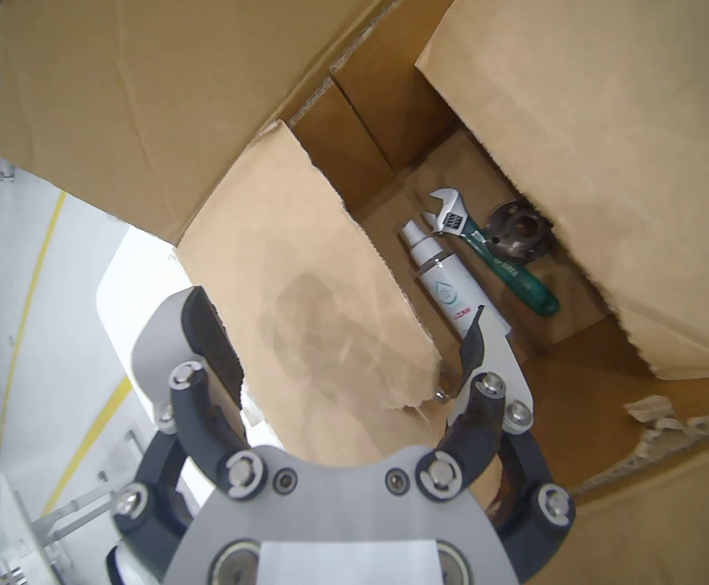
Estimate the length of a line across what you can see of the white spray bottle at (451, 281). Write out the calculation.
Physical size ≈ 3.8 cm
Opposite edges: (432, 297), (467, 270)
Size in pixels = √((467 − 432)² + (297 − 270)²) = 44 px
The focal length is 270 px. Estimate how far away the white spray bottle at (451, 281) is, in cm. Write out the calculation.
Depth = focal length × physical size / size in pixels = 270 × 3.8 / 44 = 23.3 cm
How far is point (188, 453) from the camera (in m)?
0.066
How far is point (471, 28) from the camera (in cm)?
13.2
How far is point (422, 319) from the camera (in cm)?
27.5
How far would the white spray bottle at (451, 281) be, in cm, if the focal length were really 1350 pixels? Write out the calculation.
Depth = focal length × physical size / size in pixels = 1350 × 3.8 / 44 = 116.6 cm
